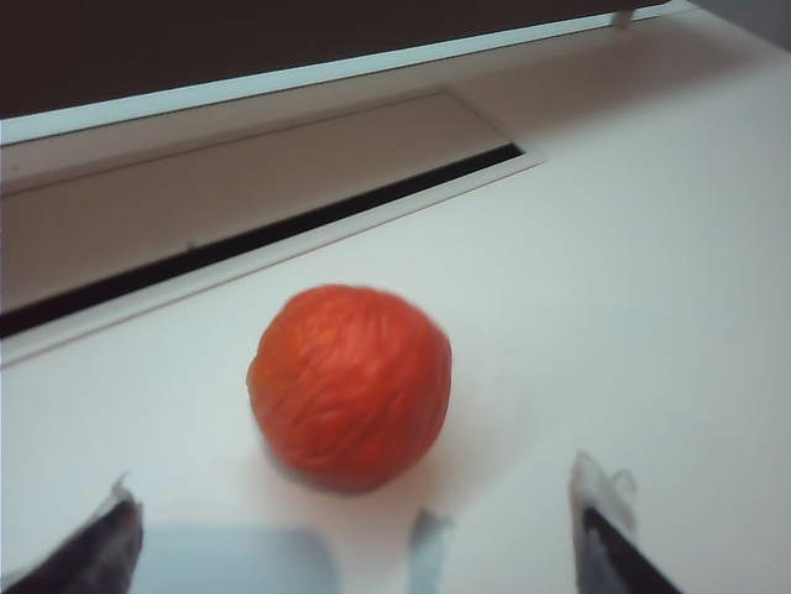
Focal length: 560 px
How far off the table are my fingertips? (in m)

The tips are 0.116 m up.

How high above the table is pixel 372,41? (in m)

Its height is 0.029 m.

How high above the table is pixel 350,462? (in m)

It's 0.043 m up.

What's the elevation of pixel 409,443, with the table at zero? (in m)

It's 0.046 m up.

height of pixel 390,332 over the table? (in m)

Its height is 0.072 m.

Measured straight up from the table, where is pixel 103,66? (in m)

Its height is 0.041 m.

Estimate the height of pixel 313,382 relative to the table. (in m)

It's 0.062 m up.

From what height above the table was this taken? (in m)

The camera is at 0.212 m.

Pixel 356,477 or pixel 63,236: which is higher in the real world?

It's pixel 356,477.

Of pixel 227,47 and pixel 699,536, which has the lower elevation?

Pixel 699,536 is lower.

